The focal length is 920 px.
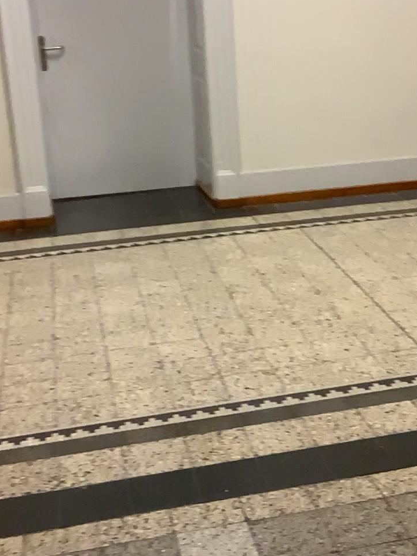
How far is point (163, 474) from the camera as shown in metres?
2.91

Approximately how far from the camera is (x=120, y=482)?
288cm

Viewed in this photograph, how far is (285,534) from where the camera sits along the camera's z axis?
2.55 metres

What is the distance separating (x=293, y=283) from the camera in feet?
14.7

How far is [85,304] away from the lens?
173 inches

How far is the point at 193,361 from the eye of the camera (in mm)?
3692

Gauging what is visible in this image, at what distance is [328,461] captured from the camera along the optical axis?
2.91 metres

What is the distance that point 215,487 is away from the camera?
111 inches
